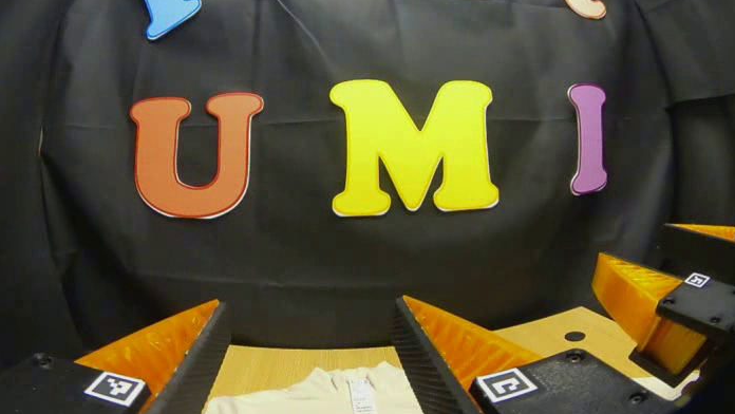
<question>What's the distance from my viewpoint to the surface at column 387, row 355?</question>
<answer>68.1 centimetres</answer>
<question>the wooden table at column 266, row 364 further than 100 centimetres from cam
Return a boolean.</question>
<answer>False</answer>
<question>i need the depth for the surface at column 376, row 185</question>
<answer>68.4 centimetres</answer>
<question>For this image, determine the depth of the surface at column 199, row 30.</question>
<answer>61.2 centimetres</answer>
